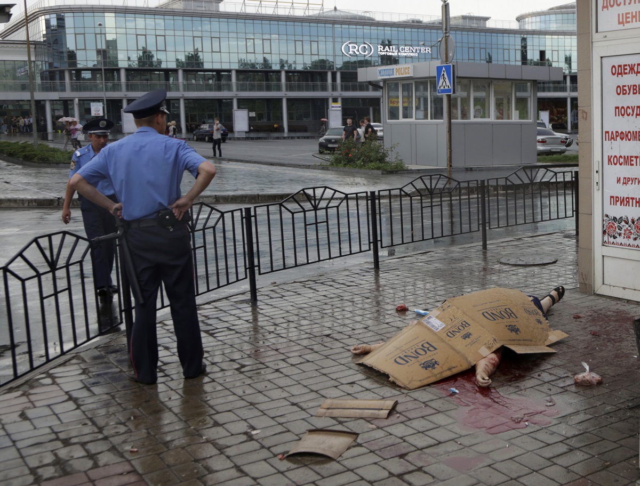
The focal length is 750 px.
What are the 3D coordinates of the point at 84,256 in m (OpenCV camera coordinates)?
(-1.97, 0.11, 6.29)

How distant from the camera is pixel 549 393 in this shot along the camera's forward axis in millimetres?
4988

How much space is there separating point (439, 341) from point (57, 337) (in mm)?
3688

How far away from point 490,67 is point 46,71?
57725 mm

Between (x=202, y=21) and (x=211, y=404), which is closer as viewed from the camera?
(x=211, y=404)

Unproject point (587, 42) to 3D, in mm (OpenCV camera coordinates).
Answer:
(2628, -1968, 7375)

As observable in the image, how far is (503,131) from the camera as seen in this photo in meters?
28.5

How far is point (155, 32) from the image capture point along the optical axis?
7519 cm

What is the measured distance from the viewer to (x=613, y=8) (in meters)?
7.14

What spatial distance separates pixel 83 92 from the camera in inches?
2815

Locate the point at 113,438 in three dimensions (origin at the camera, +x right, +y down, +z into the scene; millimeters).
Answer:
(-1241, 1177, 4508)

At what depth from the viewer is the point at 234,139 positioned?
65.6 meters

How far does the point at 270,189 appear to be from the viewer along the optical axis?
20344 millimetres

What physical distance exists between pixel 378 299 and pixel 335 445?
11.8 ft

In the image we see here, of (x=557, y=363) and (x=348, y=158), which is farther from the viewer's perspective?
(x=348, y=158)

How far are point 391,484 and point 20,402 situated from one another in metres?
2.80

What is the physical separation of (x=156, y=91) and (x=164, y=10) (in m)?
75.2

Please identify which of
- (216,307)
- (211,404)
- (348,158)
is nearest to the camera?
(211,404)

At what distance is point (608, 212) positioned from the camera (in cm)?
739

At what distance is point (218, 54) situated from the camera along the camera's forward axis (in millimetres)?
78438

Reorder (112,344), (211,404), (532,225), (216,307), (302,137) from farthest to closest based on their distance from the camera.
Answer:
(302,137) → (532,225) → (216,307) → (112,344) → (211,404)

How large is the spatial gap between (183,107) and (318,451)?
74.3m

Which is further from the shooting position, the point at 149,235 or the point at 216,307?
the point at 216,307
